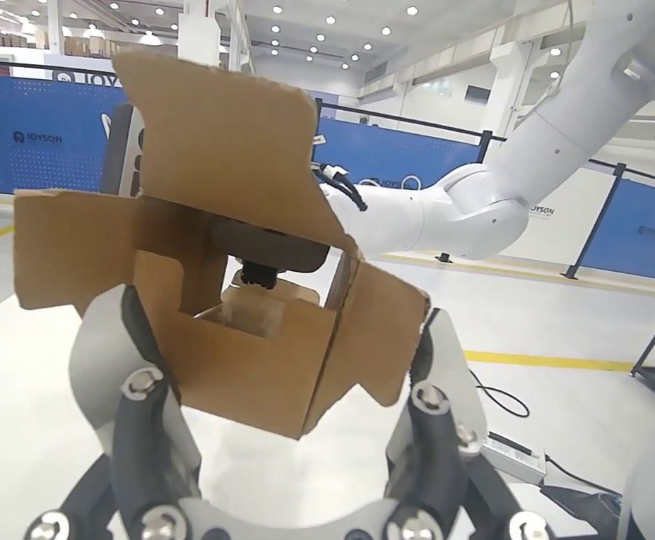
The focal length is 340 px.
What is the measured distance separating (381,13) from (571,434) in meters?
6.75

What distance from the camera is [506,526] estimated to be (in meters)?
0.06

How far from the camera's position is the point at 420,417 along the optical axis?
0.263 ft

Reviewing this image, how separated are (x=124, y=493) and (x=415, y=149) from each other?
328.8 cm

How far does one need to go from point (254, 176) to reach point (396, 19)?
7492 millimetres

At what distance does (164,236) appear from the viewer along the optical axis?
0.13 m

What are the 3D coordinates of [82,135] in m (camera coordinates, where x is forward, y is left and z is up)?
(2.565, 1.942, 1.089)

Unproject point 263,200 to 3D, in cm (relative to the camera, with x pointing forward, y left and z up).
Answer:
(10.2, 1.9, 2.1)

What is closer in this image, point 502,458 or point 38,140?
point 502,458

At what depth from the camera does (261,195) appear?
10.1cm

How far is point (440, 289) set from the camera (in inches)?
110.34

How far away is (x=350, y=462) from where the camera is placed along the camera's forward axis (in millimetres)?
356

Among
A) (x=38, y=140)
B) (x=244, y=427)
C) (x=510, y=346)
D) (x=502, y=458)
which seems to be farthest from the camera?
(x=38, y=140)

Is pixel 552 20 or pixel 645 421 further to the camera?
pixel 552 20

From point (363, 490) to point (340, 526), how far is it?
1.072 feet

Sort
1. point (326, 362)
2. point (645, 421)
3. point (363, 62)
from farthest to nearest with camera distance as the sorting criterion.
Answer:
point (363, 62) > point (645, 421) > point (326, 362)

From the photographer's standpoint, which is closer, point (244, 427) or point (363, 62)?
point (244, 427)

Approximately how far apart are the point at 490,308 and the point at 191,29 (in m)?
4.62

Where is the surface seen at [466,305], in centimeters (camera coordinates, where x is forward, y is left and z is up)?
(258.2, -102.5, -26.3)

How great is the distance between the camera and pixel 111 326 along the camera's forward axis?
8.7 centimetres

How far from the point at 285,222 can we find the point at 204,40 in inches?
206.84

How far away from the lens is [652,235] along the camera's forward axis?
143.21 inches

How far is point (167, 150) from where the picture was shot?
92 millimetres
